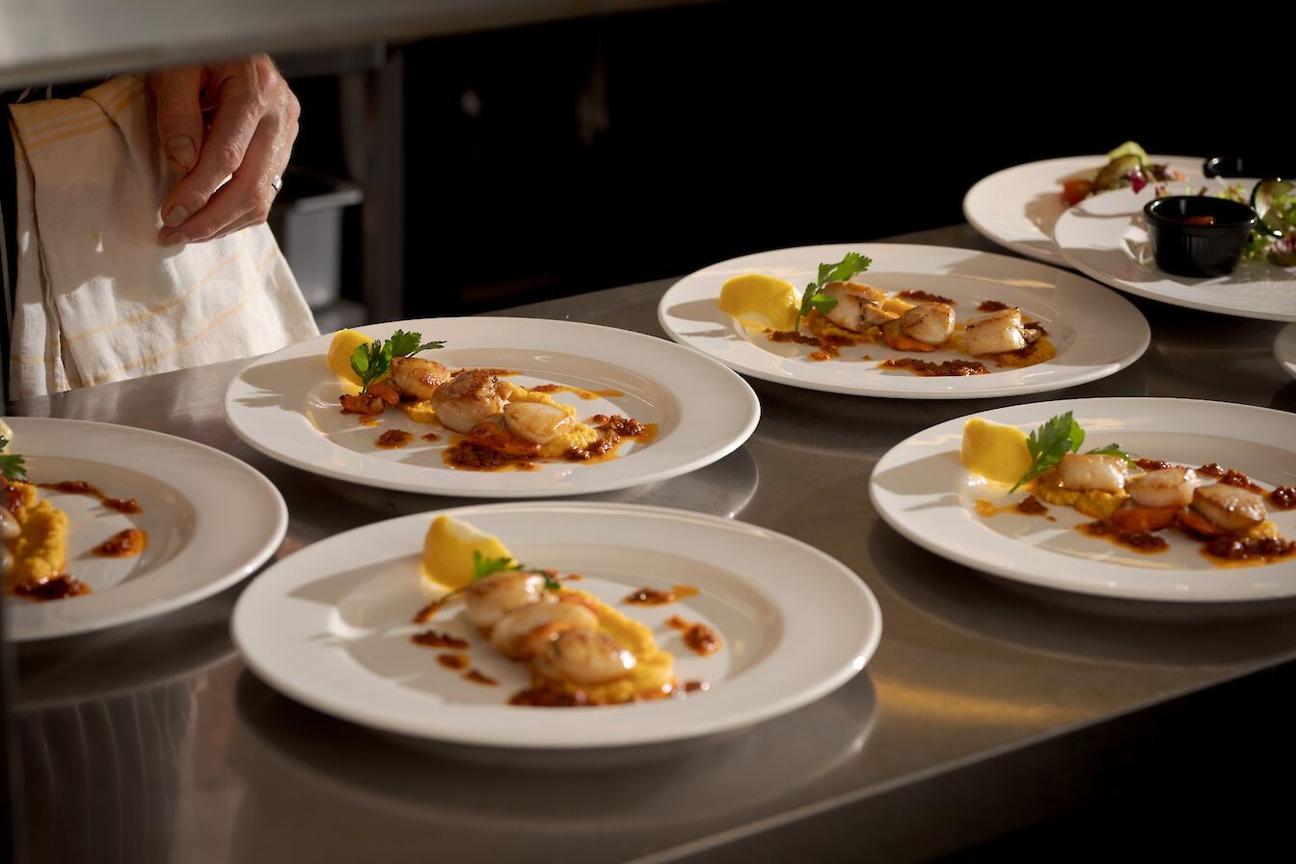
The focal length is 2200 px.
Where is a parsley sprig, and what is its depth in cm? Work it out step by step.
Position in the image: (1061, 445)
Edges: (1031, 452), (1119, 445)
Size in pixels = sqrt((1119 - 1031)^2 + (452 - 445)^2) = 88 px
Actual size ≈ 4.6 cm
Depth = focal length * actual size / size in pixels = 2200 * 4.6 / 88 = 115.0 cm
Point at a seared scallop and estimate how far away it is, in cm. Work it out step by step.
Position in the image: (538, 627)
Edges: (492, 641), (591, 611)
Size in pixels = sqrt((591 - 492)^2 + (641 - 611)^2) = 103 px
Actual size ≈ 4.6 cm
Depth = focal length * actual size / size in pixels = 2200 * 4.6 / 103 = 98.3 cm
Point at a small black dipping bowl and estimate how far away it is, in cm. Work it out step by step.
Position in the image: (1198, 238)
Edges: (1147, 232), (1248, 233)
Size in pixels = sqrt((1248 - 1147)^2 + (233 - 232)^2) = 101 px
Actual size ≈ 6.6 cm
Depth = focal length * actual size / size in pixels = 2200 * 6.6 / 101 = 143.8 cm
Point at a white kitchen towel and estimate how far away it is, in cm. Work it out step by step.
Position in the image: (123, 259)
Edges: (12, 106), (211, 361)
Size in pixels = sqrt((211 - 12)^2 + (361 - 106)^2) = 323 px
Actual size ≈ 21.8 cm
Depth = focal length * actual size / size in pixels = 2200 * 21.8 / 323 = 148.5 cm
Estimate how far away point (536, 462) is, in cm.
116.9
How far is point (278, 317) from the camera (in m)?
1.648
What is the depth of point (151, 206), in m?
1.504
